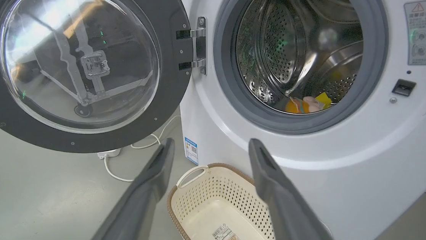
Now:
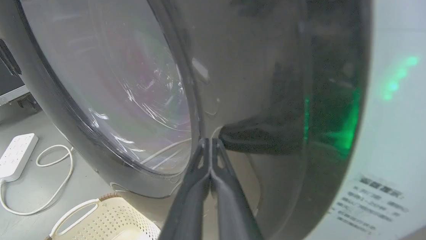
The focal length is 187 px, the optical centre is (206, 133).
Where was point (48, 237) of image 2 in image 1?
[175, 186]
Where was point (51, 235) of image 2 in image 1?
[177, 185]
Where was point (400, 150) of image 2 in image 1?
out of view
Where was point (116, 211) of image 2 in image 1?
[213, 181]
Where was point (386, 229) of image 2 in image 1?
out of view
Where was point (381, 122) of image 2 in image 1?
out of view
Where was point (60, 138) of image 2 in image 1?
hidden
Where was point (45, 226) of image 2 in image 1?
hidden
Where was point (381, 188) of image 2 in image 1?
out of view
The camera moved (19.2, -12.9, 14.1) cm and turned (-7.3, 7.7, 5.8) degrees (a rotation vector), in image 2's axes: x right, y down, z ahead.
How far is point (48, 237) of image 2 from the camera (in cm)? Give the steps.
In image 1: (175, 186)
Lens distortion: too large to triangulate
Estimated depth ≈ 37.9 cm
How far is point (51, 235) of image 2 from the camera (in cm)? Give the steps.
In image 1: (177, 185)
Lens distortion: too large to triangulate
Estimated depth ≈ 38.2 cm
